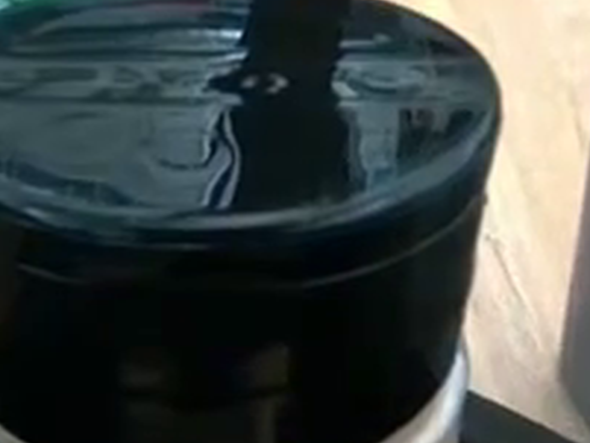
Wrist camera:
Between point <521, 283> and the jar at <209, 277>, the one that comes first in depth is the jar at <209, 277>.
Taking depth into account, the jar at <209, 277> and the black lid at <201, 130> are 0.5 inches apart.
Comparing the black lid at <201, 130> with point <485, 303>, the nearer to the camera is the black lid at <201, 130>.
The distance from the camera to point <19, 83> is 2.8 inches.
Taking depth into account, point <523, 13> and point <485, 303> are 5.5 inches apart.
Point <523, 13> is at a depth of 13.3 inches.
